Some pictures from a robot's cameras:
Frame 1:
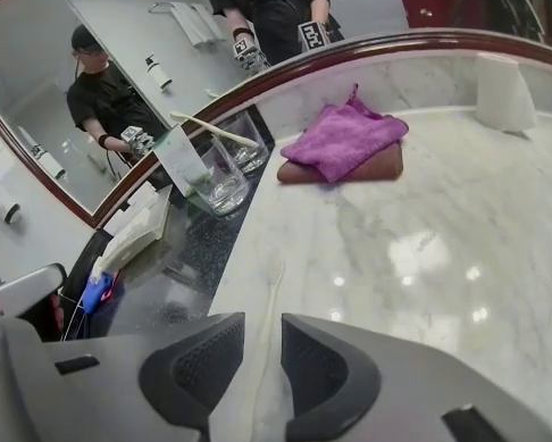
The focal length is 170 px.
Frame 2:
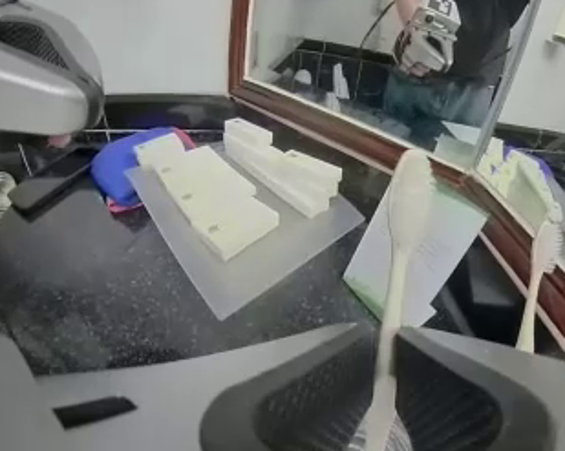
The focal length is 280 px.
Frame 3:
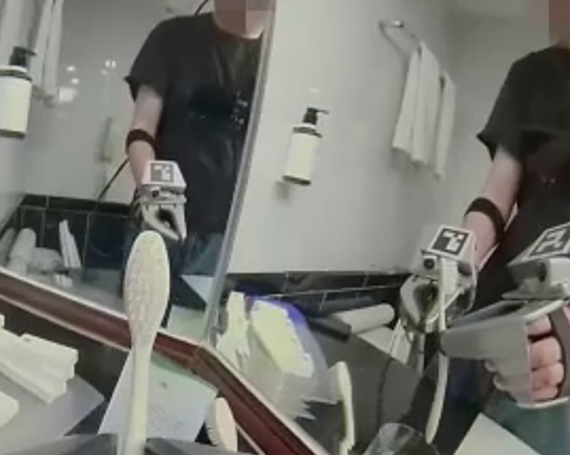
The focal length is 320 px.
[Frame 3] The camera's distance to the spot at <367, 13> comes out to ninety-one centimetres.
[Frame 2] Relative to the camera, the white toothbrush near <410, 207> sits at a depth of eleven centimetres.
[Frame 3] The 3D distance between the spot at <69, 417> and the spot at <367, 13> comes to one hundred fourteen centimetres.
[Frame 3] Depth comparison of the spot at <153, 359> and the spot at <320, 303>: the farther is the spot at <320, 303>.
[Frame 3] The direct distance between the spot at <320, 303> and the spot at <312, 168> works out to fifty centimetres.
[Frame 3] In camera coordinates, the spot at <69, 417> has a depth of twenty-four centimetres.
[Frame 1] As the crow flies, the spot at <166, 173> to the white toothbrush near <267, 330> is forty-six centimetres.
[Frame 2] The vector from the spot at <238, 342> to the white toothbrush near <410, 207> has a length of twenty-one centimetres.
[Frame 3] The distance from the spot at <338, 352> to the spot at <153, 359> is fifty-four centimetres.
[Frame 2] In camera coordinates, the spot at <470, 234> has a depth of seventeen centimetres.
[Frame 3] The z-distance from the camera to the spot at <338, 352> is seventy-two centimetres.
